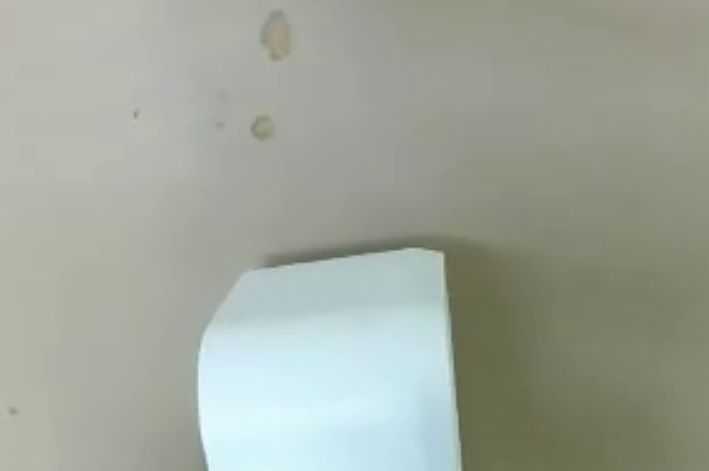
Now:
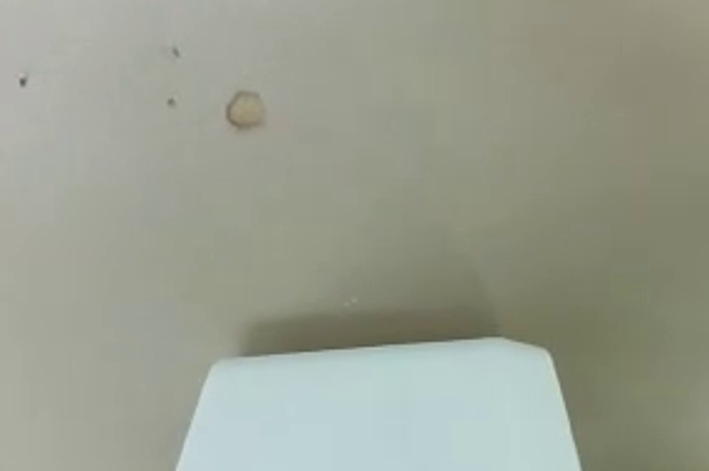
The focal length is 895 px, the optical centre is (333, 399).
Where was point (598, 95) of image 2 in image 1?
[466, 105]
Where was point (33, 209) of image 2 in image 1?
[137, 191]
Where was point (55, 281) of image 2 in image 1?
[149, 237]
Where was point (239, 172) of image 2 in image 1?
[259, 164]
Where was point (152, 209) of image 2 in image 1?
[209, 189]
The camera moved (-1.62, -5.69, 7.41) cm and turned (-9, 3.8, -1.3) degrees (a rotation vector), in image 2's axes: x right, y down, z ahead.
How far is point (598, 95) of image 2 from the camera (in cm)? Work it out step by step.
Match in image 1: (466, 105)
Lens distortion: too large to triangulate
Depth by eye ≈ 11.5 cm
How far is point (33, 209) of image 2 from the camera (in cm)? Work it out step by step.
Match in image 1: (137, 191)
Lens distortion: too large to triangulate
Depth by eye ≈ 12.5 cm
